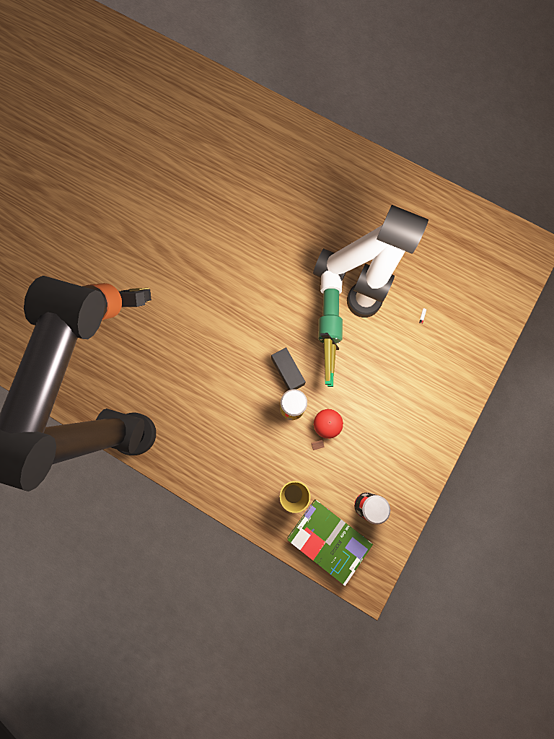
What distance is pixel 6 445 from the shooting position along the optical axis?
2.119ft

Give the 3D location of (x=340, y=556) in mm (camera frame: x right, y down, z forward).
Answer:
(156, 464, 1144)

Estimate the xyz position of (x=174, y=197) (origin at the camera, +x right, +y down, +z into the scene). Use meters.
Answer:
(-0.306, -0.512, 1.376)

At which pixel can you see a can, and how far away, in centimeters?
[293,404], 113.1 centimeters

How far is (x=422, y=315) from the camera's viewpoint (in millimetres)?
1295

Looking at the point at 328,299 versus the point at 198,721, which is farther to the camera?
the point at 198,721

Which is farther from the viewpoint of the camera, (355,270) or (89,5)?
(89,5)

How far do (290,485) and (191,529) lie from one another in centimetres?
81.5

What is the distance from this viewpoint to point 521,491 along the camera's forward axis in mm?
1871

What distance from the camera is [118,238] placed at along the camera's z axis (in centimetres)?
134.9

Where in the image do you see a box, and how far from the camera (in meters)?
[288, 369], 1.218 meters

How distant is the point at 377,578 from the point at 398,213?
87.4cm

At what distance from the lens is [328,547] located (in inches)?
45.21

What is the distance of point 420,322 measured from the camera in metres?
1.293

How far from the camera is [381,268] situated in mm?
1057

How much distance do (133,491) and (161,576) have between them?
1.145 feet

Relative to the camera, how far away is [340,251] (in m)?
1.156

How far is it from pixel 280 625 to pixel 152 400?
1.091 meters

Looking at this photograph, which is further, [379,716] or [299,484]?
[379,716]
